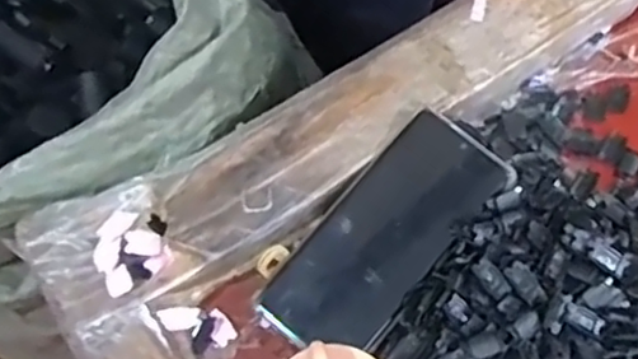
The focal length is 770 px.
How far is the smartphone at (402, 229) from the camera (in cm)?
46.7
